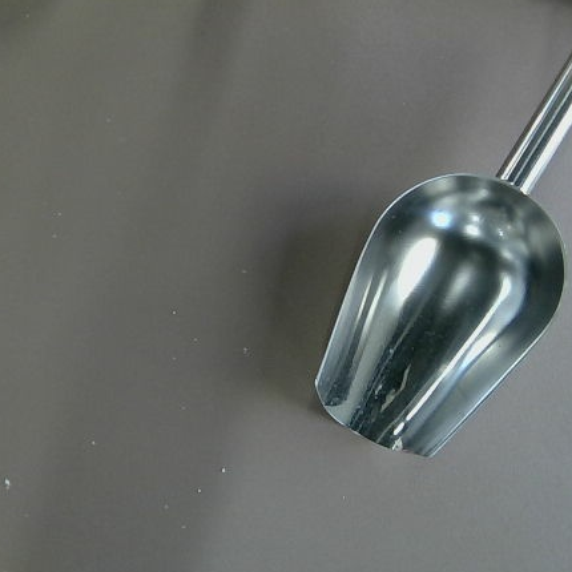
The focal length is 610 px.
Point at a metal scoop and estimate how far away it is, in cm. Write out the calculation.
Location: (454, 294)
Endpoints: (412, 189), (563, 264)
Size in the image = √((563 − 412)² + (264 − 189)²) = 169 px
True size ≈ 8.0 cm
Distance = focal length × true size ÷ size in the image = 610 × 8.0 ÷ 169 = 28.9 cm
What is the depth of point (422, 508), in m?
0.322
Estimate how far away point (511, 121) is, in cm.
34.3
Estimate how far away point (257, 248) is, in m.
0.334
